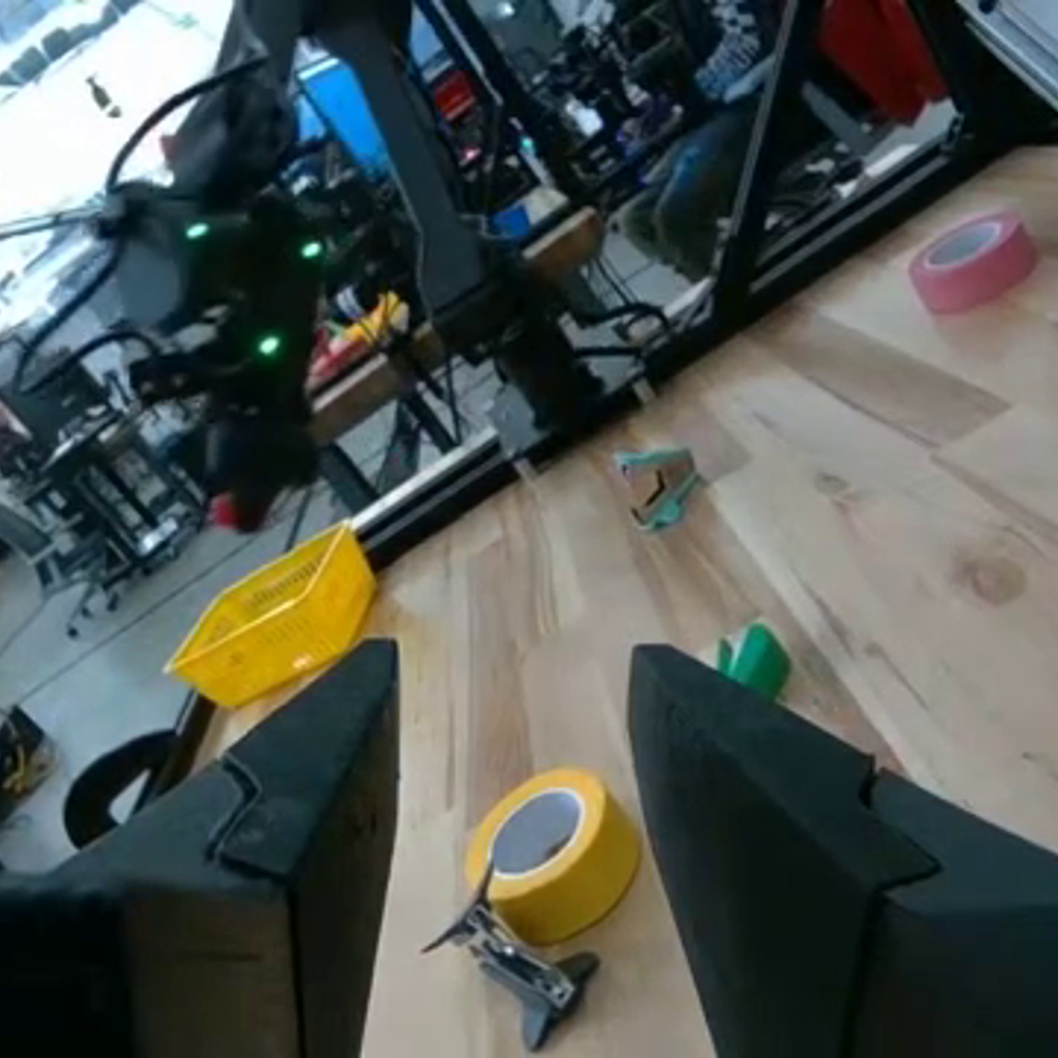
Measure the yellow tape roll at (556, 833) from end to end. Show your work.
Real span ≈ 5.6 cm
Edges: (498, 912), (610, 800)
Span in pixels = √((610 - 498)² + (912 - 800)²) = 158 px
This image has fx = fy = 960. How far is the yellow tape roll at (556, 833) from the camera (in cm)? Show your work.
Distance = focal length × real span / span in pixels = 960 × 5.6 / 158 = 34.0 cm
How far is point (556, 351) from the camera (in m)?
0.72
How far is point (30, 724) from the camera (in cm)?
396.9
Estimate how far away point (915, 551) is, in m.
0.39
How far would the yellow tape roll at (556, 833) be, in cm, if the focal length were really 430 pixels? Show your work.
Distance = focal length × real span / span in pixels = 430 × 5.6 / 158 = 15.2 cm
